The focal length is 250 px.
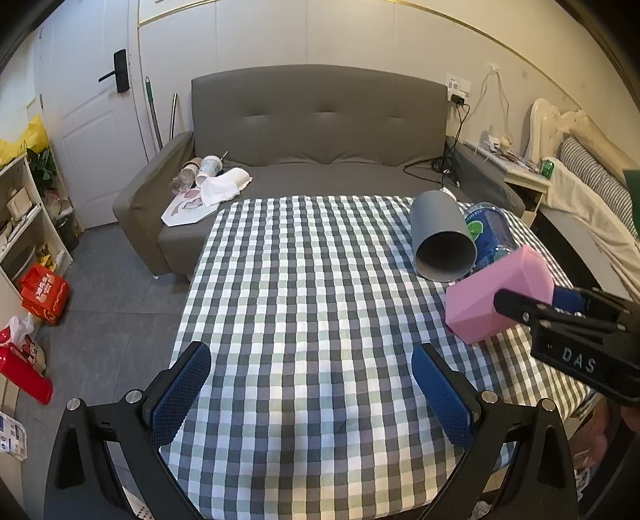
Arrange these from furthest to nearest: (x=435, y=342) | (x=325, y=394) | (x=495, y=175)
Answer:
(x=495, y=175) > (x=435, y=342) > (x=325, y=394)

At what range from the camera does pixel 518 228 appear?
366mm

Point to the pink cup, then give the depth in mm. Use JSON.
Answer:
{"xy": [487, 299], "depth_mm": 158}

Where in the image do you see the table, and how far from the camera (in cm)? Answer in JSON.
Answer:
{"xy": [304, 305], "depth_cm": 22.7}

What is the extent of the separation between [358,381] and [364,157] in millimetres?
1018

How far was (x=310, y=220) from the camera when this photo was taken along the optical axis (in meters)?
0.33

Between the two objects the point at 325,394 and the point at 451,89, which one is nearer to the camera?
the point at 325,394

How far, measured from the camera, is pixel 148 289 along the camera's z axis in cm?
86.5

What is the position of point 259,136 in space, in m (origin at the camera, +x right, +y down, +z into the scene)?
(-0.246, -0.519, 0.925)

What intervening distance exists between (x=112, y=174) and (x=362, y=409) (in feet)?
5.32

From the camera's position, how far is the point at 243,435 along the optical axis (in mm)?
136

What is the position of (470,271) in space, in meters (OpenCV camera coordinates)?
(0.167, 0.011, 0.238)

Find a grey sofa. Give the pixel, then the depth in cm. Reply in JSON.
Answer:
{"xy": [320, 132], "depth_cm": 94.2}

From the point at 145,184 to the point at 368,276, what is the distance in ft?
2.46

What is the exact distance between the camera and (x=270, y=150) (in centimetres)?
96.1

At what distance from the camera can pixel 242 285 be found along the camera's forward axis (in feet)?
0.79

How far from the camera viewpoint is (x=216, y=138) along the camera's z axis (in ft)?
2.97

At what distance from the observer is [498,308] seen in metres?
0.15

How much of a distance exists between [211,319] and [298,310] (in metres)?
0.08

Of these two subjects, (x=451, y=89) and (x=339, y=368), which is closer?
(x=339, y=368)
